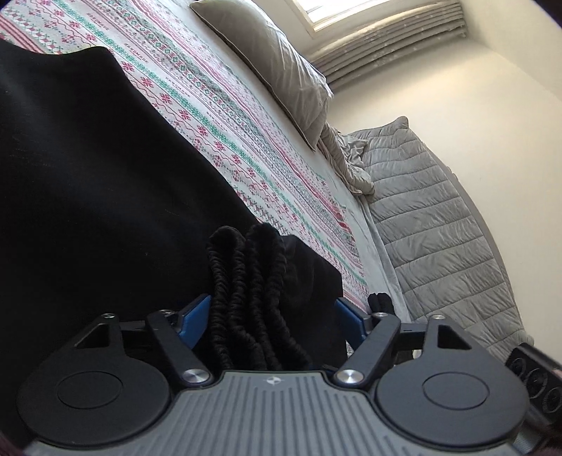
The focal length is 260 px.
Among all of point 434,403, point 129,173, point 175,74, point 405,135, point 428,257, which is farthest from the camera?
point 405,135

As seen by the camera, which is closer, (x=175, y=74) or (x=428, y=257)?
(x=175, y=74)

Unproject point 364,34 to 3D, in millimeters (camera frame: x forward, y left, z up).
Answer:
(1688, -806, 1823)

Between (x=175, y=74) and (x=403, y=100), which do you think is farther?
(x=403, y=100)

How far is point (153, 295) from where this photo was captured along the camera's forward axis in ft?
0.417

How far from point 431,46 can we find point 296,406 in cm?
303.2

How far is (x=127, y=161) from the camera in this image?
139 mm

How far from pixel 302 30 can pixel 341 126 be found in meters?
0.943

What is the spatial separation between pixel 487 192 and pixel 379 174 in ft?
2.366

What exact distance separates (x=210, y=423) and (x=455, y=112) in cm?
226.0

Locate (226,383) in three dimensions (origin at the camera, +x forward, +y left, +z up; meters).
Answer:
(0.058, 0.012, -0.036)

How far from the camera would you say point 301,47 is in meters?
1.821

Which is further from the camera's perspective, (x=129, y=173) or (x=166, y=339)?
(x=129, y=173)

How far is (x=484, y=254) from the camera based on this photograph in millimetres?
938

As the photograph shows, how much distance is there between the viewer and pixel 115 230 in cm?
11.5

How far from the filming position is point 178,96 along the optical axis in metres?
0.246

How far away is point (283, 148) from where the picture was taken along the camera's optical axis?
52.7 cm

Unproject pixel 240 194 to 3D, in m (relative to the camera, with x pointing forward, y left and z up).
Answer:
(0.278, 0.035, 0.050)

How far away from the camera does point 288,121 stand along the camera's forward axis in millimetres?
736

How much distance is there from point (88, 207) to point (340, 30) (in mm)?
2525

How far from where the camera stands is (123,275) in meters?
0.115

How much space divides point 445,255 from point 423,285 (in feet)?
0.622

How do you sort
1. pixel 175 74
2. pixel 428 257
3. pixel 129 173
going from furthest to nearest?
1. pixel 428 257
2. pixel 175 74
3. pixel 129 173
